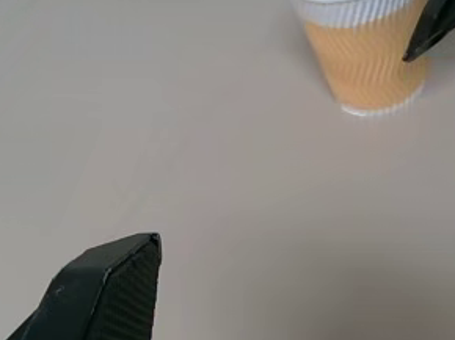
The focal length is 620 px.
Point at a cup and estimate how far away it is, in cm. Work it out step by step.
Position in the image: (358, 32)
Edge pixels: (299, 18), (418, 15)
Size in the image = √((418 - 299)² + (18 - 15)²) = 119 px
True size ≈ 6.0 cm
Depth = focal length × true size / size in the image = 620 × 6.0 / 119 = 31.3 cm
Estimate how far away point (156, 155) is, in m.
0.400
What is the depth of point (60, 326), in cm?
7.0
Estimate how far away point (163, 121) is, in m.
0.419
